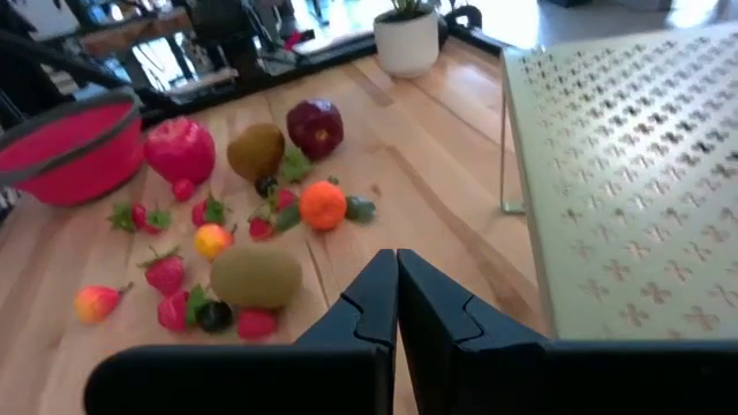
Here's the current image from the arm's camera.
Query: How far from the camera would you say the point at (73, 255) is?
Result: 0.403 m
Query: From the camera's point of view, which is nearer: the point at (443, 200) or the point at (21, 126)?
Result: the point at (443, 200)
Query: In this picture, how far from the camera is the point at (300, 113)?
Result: 0.428 m
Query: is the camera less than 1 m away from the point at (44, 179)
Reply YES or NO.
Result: YES
